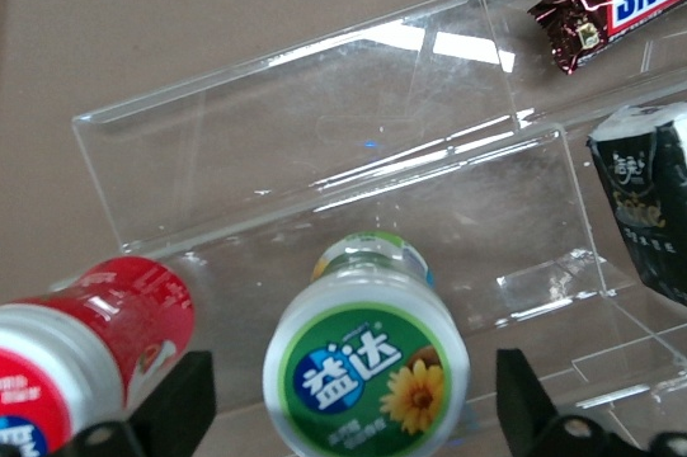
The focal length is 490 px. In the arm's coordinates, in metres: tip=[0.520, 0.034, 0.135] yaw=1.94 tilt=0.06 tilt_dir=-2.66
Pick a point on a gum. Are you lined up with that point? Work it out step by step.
Gum: at (366, 386)
Going straight down, the gripper lands at: (359, 355)
Error right in the image ≈ 0.004 m
Error up in the image ≈ 0.004 m
Image right, in the arm's axes = (cos(yaw), sin(yaw)) = (cos(1.94), sin(1.94)) = (-0.361, 0.933)
Image up, in the arm's axes = (-sin(yaw), cos(yaw)) = (-0.933, -0.361)
Move = error right × image right + error up × image up = 0.004 × (-0.361, 0.933) + 0.004 × (-0.933, -0.361) = (-0.005, 0.002) m
Goal = tip + move = (0.520, 0.034) + (-0.005, 0.002) = (0.515, 0.036) m
Distance to move = √((-0.005)² + 0.002²) = 0.005 m
Lined up (within 0.02 m)? 0.005 < 0.02, so yes
